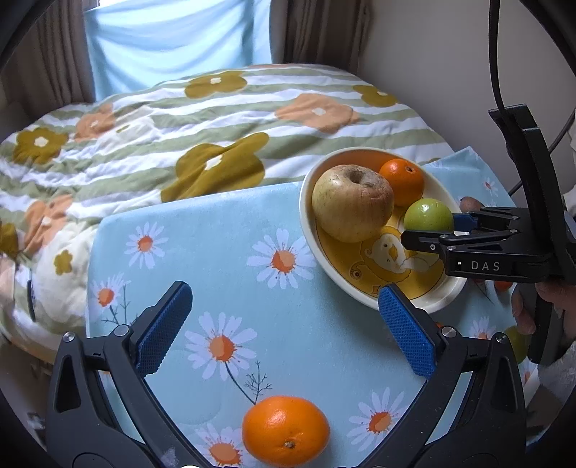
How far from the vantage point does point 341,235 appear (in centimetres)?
18.0

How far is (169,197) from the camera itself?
0.466 m

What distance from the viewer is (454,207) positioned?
213 millimetres

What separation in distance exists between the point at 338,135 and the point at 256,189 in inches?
18.48

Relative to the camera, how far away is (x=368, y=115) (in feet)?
2.330

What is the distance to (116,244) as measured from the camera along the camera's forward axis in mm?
190

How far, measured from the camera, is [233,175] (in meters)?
0.483

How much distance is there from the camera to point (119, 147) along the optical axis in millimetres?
553

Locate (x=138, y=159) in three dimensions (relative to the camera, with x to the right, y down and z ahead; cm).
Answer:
(-43.5, -17.8, 52.7)

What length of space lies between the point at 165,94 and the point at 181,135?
0.327 meters

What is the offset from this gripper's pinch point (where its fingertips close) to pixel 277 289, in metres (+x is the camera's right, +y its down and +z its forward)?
(-0.008, 0.025, 0.056)

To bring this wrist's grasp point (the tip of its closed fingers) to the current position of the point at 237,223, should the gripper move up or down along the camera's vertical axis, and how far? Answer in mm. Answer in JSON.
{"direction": "up", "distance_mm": 32}

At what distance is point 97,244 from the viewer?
0.183 metres

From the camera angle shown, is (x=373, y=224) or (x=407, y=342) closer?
(x=407, y=342)

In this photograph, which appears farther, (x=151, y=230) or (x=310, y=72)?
(x=310, y=72)

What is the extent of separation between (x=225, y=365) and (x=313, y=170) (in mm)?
198

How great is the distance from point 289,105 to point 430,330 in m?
0.780

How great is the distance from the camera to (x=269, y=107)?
69.1 cm

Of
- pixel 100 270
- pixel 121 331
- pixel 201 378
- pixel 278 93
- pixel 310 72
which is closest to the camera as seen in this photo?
pixel 121 331

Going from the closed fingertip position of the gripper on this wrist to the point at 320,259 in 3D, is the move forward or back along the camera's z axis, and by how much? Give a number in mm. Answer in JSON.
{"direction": "forward", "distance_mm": 36}

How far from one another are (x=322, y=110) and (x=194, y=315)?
2.367ft

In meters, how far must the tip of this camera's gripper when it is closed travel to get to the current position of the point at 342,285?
0.050

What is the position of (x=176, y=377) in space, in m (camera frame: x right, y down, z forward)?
(-0.091, 0.130, 0.131)

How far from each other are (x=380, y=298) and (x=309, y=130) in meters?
0.567

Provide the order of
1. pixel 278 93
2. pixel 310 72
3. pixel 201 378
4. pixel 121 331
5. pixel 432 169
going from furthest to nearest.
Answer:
pixel 310 72, pixel 278 93, pixel 432 169, pixel 201 378, pixel 121 331

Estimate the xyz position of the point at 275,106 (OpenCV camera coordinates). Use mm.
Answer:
(-38, -395, 700)
